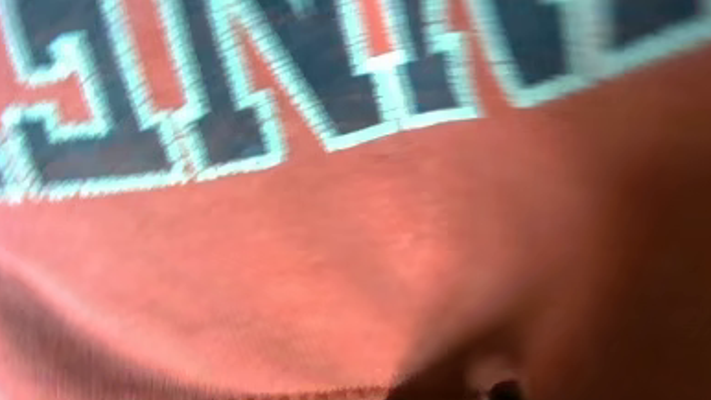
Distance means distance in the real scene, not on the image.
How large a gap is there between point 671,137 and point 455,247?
0.118 feet

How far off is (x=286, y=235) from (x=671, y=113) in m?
0.064

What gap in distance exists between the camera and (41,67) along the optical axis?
0.118 metres

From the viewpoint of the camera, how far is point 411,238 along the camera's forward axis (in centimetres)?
9.6

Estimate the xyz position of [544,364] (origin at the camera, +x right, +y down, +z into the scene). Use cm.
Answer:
(3.0, 2.6, 9.1)

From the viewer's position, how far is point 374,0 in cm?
9.2

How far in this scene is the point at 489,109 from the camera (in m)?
0.089

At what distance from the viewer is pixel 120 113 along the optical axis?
0.369 ft

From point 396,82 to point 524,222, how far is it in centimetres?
2.9

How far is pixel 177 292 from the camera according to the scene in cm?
11.2

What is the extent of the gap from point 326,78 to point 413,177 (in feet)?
0.069

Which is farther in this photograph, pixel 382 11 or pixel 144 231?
pixel 144 231

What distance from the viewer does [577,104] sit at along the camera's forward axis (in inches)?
3.34

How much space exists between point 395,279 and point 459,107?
1.15 inches

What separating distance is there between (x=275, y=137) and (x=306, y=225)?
16mm

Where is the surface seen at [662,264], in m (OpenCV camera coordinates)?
(0.047, 0.010, 0.085)

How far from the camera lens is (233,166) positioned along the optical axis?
10.7 cm

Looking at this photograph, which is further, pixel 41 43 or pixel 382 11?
pixel 41 43

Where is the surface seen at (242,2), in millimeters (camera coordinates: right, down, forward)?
(-17, -31, 100)

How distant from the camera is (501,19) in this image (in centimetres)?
8.6

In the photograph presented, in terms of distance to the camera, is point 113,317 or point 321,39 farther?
point 113,317
